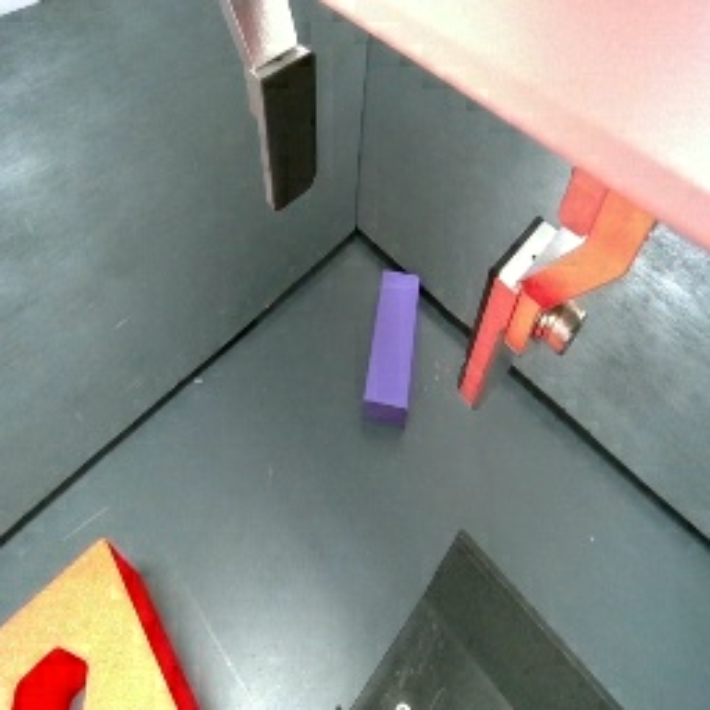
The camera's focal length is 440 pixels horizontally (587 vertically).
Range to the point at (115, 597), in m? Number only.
0.220
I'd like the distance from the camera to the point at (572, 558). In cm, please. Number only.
27.9
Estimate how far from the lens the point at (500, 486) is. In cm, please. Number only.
30.2
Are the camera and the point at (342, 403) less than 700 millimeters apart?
yes
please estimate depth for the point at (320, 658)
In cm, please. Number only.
25.3
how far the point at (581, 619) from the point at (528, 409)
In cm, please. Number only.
11.4
